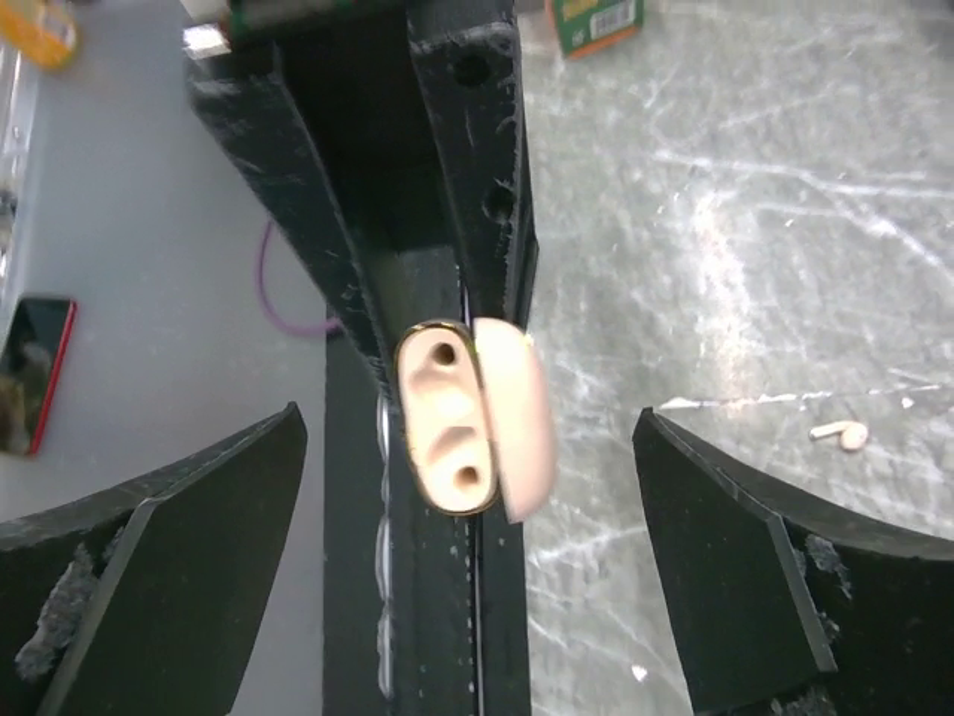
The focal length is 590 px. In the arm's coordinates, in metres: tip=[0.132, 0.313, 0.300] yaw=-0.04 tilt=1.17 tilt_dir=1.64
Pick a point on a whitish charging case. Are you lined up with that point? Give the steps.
Whitish charging case: pixel (479, 421)
Where the gripper would land if lowered straight down: (477, 433)
Offset right in the image ~ 0.001 m
Offset up in the image ~ 0.003 m
Image right, in the arm's axes = (cos(yaw), sin(yaw)) = (cos(-0.04), sin(-0.04)) = (0.999, -0.040)
Image up, in the arm's axes = (-sin(yaw), cos(yaw)) = (0.040, 0.999)
Move = offset right * image right + offset up * image up = 0.001 * (0.999, -0.040) + 0.003 * (0.040, 0.999) = (0.001, 0.003) m
New position = tip + move = (0.132, 0.313) + (0.001, 0.003) = (0.133, 0.316) m
Length of the move = sqrt(0.001**2 + 0.003**2) = 0.003 m
Lined up (within 0.02 m)? 0.003 < 0.02, so yes
